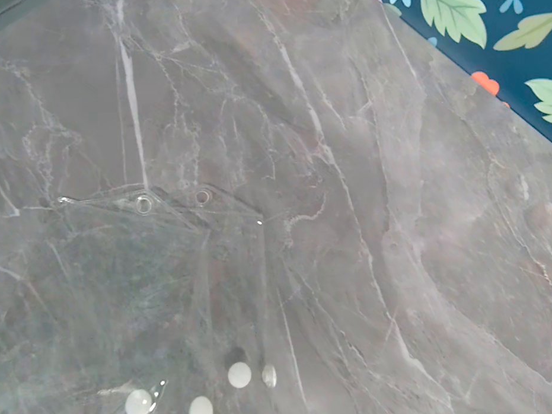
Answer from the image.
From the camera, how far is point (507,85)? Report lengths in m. 0.416m.
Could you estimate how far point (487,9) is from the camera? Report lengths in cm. 38.6cm.
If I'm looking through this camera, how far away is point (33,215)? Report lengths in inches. 8.9in.
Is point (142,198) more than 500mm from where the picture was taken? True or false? False.
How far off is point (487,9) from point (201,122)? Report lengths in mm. 300mm.
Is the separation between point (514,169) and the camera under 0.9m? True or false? True.
